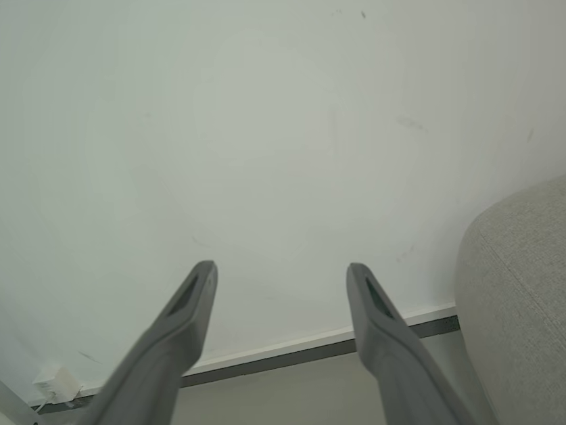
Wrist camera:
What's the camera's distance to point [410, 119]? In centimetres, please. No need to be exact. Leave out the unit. 52
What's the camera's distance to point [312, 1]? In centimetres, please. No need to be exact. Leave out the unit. 47
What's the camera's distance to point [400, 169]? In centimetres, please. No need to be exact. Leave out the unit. 55
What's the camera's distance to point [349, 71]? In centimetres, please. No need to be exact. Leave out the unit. 50
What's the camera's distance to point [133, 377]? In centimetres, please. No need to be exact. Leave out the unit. 7
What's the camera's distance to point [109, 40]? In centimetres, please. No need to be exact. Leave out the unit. 53
